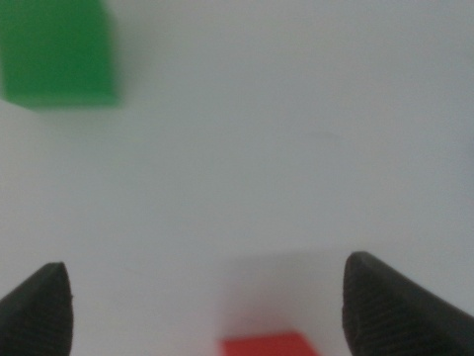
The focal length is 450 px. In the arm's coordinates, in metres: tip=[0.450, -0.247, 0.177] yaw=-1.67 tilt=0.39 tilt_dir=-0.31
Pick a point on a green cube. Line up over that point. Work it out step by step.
Green cube: pixel (53, 36)
Spot straight below the gripper: (187, 228)
Offset right in the picture ≈ -0.060 m
Offset up in the picture ≈ 0.098 m
Picture right, in the arm's axes = (cos(yaw), sin(yaw)) = (cos(-1.67), sin(-1.67)) = (-0.099, -0.995)
Picture up, in the arm's axes = (-sin(yaw), cos(yaw)) = (0.995, -0.099)
Move = offset right · picture right + offset up · picture up = -0.060 · (-0.099, -0.995) + 0.098 · (0.995, -0.099) = (0.103, 0.050) m
Target = tip + move = (0.450, -0.247) + (0.103, 0.050) = (0.553, -0.197) m
Distance to move = √(0.103² + 0.050²) = 0.114 m
Already lined up (within 0.02 m)? 0.114 ≥ 0.02, so no
